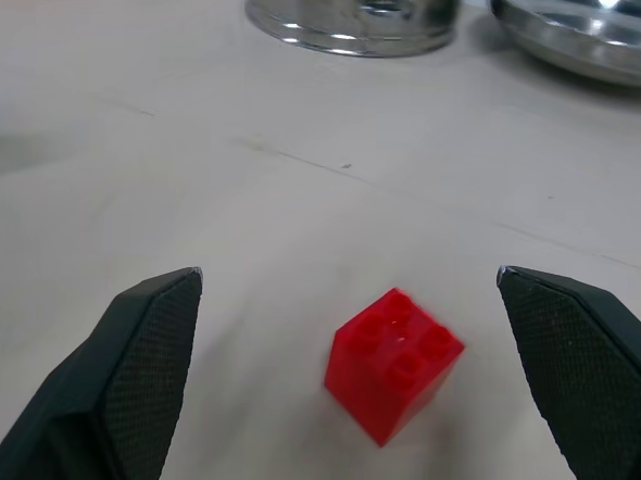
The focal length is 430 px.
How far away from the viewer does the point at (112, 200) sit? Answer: roughly 20.7 centimetres
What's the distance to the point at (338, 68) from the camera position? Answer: roughly 33.1 centimetres
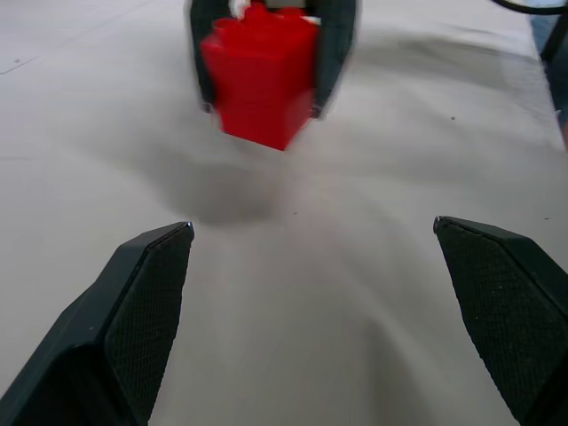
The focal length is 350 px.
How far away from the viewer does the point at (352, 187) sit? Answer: roughly 16.7 centimetres
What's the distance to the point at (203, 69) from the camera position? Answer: roughly 12.6 centimetres
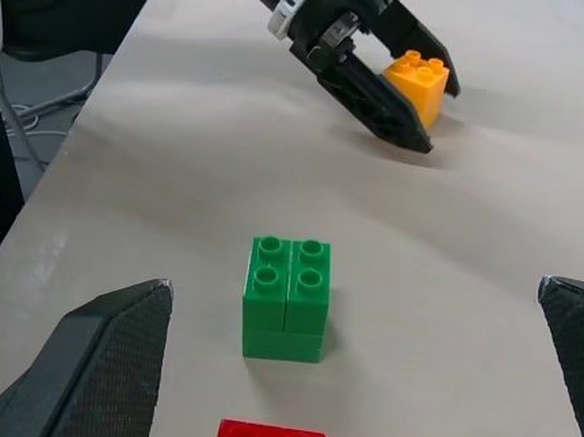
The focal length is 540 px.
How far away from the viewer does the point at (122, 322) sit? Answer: roughly 7.8 centimetres
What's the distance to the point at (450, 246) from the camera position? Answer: roughly 26.1 centimetres
